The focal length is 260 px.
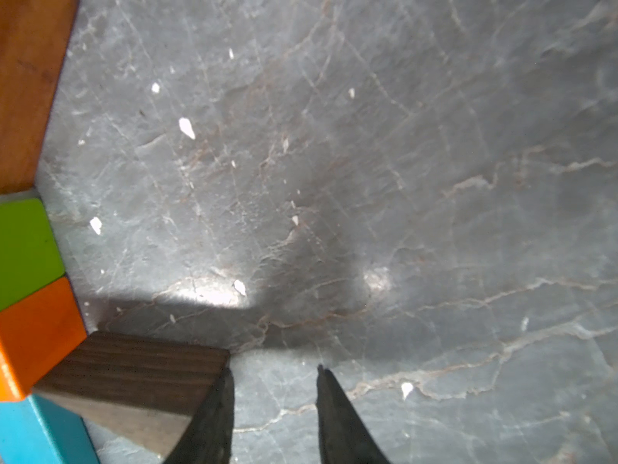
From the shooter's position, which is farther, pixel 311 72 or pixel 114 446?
pixel 114 446

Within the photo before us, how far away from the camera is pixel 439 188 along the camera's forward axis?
0.299 ft

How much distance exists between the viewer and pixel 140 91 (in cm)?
7.8

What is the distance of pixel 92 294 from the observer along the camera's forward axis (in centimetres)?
9.7

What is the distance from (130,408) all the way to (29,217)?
0.071m

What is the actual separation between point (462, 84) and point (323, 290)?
0.248 feet

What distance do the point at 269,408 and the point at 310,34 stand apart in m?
0.135

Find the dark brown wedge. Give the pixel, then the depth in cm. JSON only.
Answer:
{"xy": [131, 373], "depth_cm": 8.9}

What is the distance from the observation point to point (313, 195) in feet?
0.295

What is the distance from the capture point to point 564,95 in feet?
0.280

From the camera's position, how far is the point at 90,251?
0.092m

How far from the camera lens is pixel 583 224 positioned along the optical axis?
0.096 meters

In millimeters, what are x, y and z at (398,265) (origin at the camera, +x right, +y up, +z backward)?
(31, -11, -98)

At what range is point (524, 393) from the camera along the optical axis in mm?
115

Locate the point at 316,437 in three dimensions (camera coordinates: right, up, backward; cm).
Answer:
(0.3, -8.7, -12.0)

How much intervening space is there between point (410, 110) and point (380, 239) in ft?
0.129

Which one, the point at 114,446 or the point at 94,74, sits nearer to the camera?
the point at 94,74
